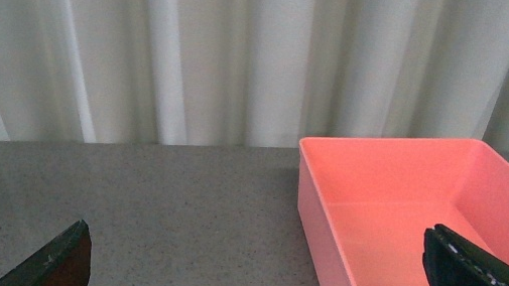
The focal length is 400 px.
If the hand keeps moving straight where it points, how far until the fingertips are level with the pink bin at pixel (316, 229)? ~255 mm
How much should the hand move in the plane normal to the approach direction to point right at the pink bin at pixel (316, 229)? Right by 100 mm, down by 228 mm
